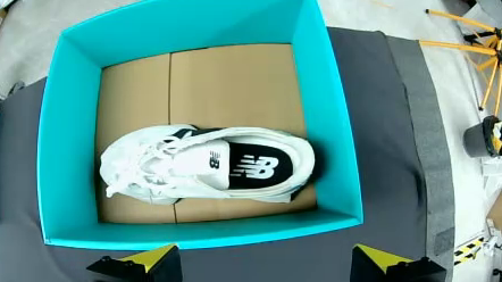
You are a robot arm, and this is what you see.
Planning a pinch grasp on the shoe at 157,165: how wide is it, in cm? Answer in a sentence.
I'd say 7.3 cm.
